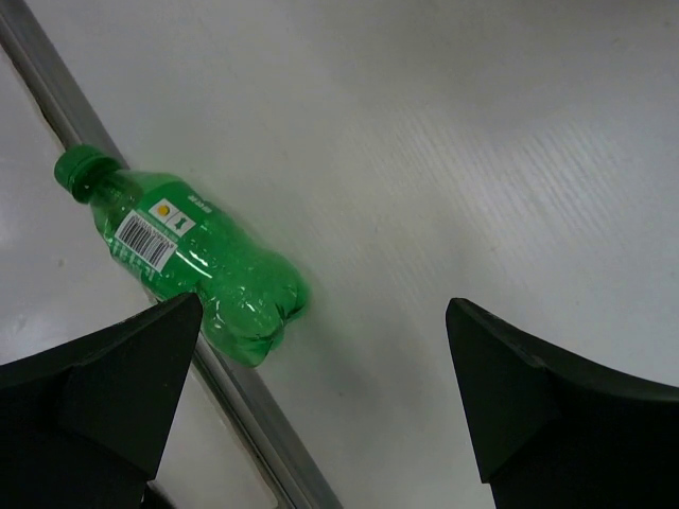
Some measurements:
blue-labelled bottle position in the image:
Not in this picture.
nearer the camera, the point at [402, 448] or the green bottle located at [196, 260]:
The green bottle located at [196, 260].
metal rail pixel:
[228, 392]
